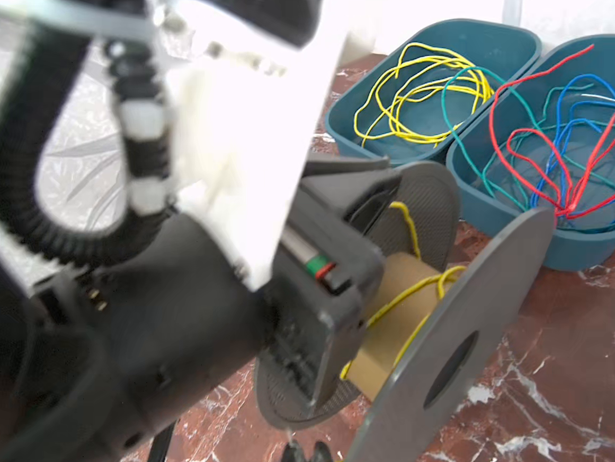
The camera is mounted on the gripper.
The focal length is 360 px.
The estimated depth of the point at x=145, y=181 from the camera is 7.9cm.
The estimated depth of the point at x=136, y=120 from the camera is 7.1cm.
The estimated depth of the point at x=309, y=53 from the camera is 7.9cm.
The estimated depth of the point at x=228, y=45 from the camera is 7.1cm.
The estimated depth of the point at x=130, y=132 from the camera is 7.2cm.
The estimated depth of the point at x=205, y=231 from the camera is 11.3cm.
